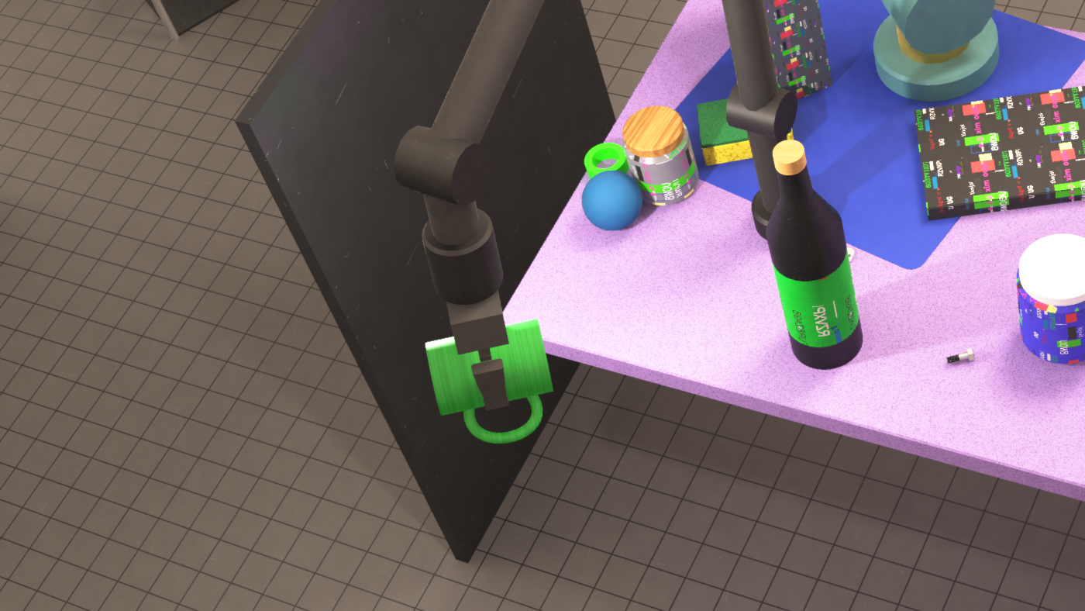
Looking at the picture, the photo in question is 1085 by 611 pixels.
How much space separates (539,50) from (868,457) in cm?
71.5

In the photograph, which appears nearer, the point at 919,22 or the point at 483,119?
the point at 483,119

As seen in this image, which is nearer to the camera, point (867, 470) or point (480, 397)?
point (480, 397)

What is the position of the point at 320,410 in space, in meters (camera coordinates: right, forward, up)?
(-0.334, 3.081, -0.158)

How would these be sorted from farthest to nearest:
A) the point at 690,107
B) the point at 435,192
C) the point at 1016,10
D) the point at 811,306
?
1. the point at 1016,10
2. the point at 690,107
3. the point at 811,306
4. the point at 435,192

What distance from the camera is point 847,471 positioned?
110.30 inches

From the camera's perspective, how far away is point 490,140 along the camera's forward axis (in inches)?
103.45

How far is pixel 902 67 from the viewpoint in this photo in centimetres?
233.7

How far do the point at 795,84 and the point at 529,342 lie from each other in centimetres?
71.2

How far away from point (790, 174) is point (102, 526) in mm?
1482

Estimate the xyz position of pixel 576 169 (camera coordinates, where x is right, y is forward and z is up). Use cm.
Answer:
(4.7, 286.2, 19.0)

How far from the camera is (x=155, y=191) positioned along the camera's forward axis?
3456mm

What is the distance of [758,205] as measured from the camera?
226.0 centimetres

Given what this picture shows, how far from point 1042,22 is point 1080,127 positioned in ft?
3.404

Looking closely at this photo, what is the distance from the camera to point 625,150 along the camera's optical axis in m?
2.297

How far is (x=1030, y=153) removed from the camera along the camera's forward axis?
2.236m

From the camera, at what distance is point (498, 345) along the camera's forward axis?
1732 millimetres

